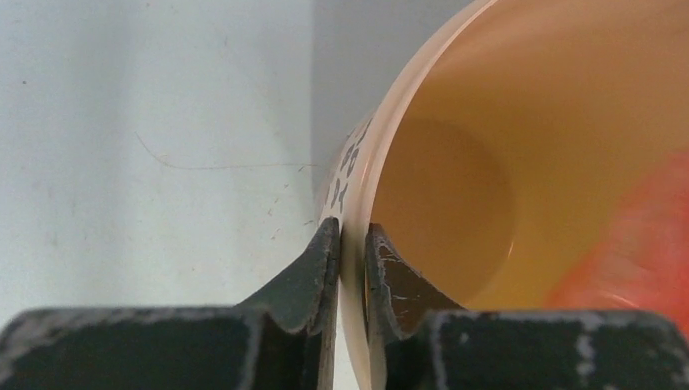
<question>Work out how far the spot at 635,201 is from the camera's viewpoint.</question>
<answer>Looking through the camera, the spot at 635,201 is about 0.227 m away.</answer>
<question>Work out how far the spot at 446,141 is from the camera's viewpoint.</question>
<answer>Looking through the camera, the spot at 446,141 is about 0.267 m away.</answer>
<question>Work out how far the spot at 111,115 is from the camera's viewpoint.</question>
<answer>Looking through the camera, the spot at 111,115 is about 0.360 m away.</answer>
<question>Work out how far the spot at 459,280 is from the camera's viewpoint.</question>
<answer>Looking through the camera, the spot at 459,280 is about 0.268 m away.</answer>
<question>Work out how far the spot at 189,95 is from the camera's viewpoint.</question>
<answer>Looking through the camera, the spot at 189,95 is about 0.368 m away.</answer>
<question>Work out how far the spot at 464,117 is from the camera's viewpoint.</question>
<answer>Looking through the camera, the spot at 464,117 is about 0.260 m away.</answer>
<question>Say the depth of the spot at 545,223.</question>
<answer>The distance between the camera and the spot at 545,223 comes out to 0.259 m.</answer>
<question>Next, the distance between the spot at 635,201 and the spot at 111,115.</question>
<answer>The segment joining the spot at 635,201 and the spot at 111,115 has a length of 0.383 m.</answer>
